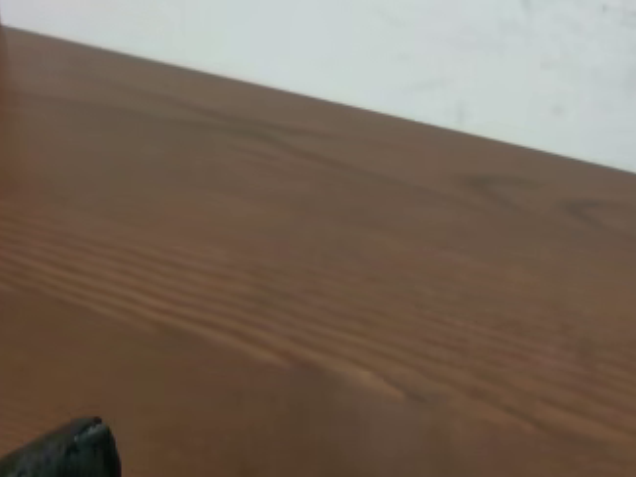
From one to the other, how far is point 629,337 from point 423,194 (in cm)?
19.4

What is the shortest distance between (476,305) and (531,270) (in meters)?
0.064

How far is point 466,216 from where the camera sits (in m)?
0.476

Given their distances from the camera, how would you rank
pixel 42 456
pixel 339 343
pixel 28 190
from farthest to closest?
pixel 28 190, pixel 339 343, pixel 42 456

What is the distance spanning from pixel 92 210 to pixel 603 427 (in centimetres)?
34.4

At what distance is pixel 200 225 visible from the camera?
0.440 meters

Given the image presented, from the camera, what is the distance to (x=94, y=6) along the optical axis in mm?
685

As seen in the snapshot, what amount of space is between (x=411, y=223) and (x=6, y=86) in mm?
385

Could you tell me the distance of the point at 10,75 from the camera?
2.042ft

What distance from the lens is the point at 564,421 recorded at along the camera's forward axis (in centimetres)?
31.4

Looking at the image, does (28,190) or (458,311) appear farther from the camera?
(28,190)

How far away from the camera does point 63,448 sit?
89mm

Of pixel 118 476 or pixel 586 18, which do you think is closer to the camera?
pixel 118 476

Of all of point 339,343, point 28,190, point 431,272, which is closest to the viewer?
point 339,343

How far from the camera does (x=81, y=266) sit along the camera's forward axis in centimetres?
39.6

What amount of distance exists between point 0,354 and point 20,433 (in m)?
0.053

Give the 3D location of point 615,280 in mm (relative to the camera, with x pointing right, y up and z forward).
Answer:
(209, -30, 421)

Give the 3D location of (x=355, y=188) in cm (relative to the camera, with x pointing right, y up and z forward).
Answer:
(3.1, 3.9, 49.8)

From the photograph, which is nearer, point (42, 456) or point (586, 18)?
point (42, 456)

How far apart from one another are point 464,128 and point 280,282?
11.78 inches

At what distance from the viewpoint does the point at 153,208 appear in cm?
45.5

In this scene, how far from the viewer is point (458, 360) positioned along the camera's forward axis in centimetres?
34.6

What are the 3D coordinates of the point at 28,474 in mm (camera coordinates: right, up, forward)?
(-33, -28, 81)
